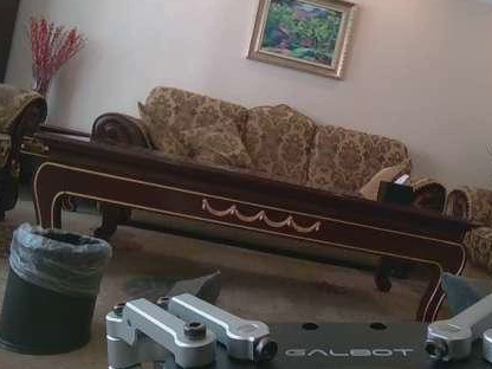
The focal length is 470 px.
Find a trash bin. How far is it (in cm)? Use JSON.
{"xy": [57, 266], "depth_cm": 111.9}
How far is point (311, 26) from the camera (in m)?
3.830
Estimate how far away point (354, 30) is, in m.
3.873
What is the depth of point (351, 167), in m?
3.557
